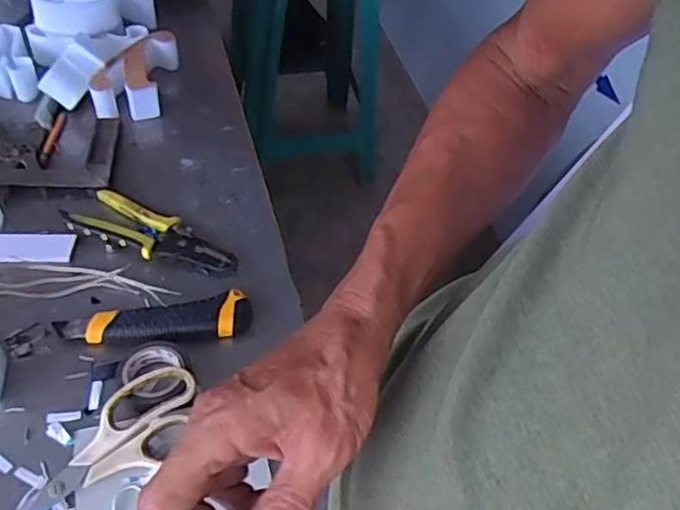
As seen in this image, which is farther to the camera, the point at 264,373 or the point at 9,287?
the point at 9,287

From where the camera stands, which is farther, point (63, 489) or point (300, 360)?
point (63, 489)

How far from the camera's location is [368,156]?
1795 mm

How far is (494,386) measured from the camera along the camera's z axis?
269 millimetres

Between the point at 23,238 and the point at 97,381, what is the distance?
0.175 m

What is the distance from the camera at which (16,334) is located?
21.18 inches

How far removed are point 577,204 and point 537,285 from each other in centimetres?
4.4

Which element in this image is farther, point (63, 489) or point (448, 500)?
point (63, 489)

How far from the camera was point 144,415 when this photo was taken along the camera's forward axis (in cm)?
48.4

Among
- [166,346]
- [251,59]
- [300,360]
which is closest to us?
[300,360]

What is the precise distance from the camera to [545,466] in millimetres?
243

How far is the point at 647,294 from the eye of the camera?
0.717ft

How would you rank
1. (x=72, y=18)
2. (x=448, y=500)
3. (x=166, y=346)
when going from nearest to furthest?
(x=448, y=500) → (x=166, y=346) → (x=72, y=18)

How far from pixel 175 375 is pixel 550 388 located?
0.330m

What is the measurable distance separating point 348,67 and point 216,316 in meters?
1.531

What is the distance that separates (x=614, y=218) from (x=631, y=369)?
56 millimetres

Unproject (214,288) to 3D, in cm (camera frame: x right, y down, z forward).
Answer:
(-11.6, 3.0, 58.7)

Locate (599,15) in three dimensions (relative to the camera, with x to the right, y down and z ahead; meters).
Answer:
(0.129, -0.119, 0.317)

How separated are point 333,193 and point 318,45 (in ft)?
1.371

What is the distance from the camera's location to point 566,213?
0.297 meters

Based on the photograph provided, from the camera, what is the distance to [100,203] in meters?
0.644

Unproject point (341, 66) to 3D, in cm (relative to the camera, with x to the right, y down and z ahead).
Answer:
(0.4, -56.9, 192.2)

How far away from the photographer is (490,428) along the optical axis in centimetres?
26.0
